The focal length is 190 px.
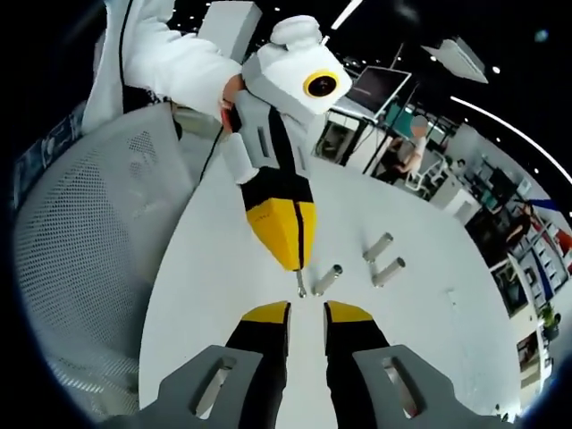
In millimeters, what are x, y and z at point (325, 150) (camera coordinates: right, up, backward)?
(422, 997, -2625)

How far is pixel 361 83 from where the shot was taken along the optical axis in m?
0.679

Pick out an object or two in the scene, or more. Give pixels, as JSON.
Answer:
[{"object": "mesh chair", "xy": [90, 251]}]

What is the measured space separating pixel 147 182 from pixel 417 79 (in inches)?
82.04

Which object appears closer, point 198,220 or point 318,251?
point 198,220

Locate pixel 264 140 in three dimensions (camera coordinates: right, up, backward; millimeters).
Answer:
(-21, 52, -119)

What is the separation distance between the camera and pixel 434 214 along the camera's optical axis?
2.122 ft

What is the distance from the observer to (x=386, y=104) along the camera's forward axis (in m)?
0.520

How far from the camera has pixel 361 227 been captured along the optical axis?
39.2 cm

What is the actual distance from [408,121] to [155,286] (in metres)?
1.994

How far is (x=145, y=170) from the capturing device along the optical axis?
206mm

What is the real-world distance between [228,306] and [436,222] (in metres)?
0.752

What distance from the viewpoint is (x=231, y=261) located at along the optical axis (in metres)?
0.240

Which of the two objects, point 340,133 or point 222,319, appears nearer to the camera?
point 222,319

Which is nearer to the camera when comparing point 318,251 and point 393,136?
point 318,251

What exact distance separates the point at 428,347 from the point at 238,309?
32.4cm

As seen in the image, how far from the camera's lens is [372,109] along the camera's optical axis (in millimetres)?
578

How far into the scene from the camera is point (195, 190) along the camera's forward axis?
1.013 feet
